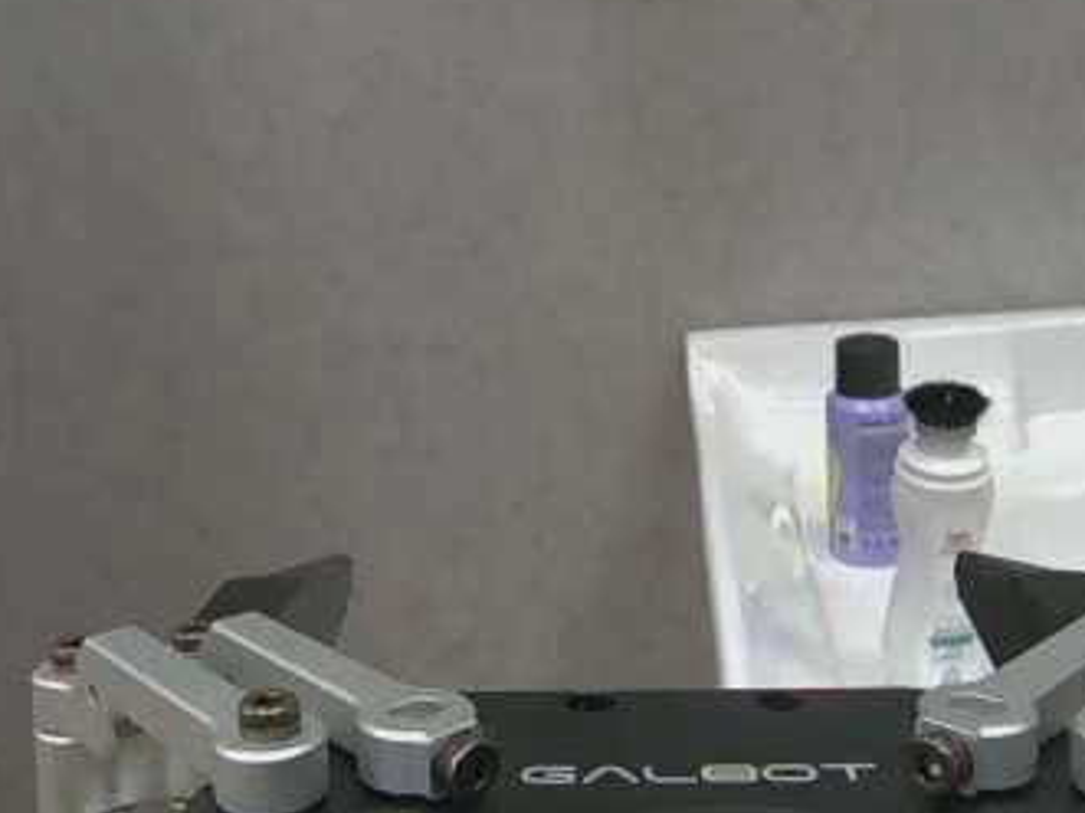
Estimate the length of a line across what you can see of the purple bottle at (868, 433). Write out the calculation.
Real size ≈ 12.7 cm
Edges: (868, 336), (868, 565)
Size in pixels = 565 - 336 = 229 px
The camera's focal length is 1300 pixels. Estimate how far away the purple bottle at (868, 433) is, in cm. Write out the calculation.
Depth = focal length × real size / size in pixels = 1300 × 12.7 / 229 = 72.1 cm
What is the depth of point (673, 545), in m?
0.940
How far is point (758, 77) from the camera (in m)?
0.839
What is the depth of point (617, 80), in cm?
84.2
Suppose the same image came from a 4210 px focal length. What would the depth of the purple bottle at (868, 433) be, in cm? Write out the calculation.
Depth = focal length × real size / size in pixels = 4210 × 12.7 / 229 = 233.5 cm
